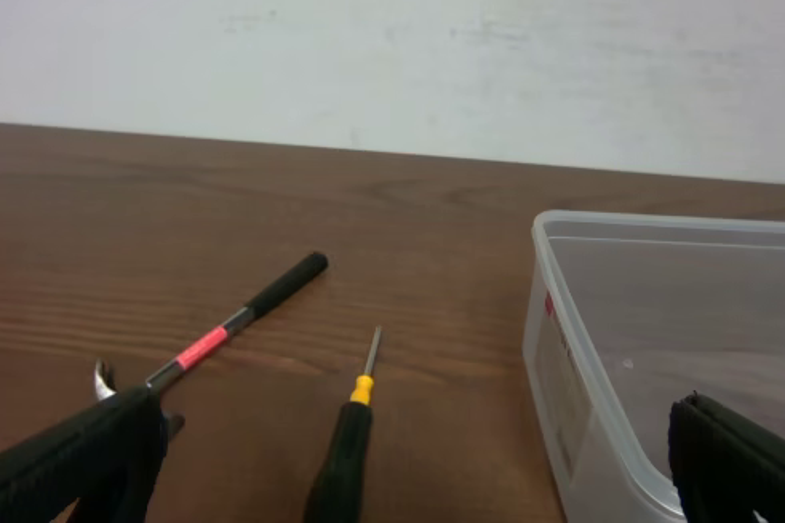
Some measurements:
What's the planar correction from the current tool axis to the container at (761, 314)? 0.237 m right, 0.134 m down
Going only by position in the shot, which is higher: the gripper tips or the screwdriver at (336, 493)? the gripper tips
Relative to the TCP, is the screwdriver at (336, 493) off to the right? no
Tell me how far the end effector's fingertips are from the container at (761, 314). 0.354 m
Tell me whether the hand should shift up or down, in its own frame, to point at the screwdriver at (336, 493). down
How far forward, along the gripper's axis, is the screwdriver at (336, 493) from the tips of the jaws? 0.096 m
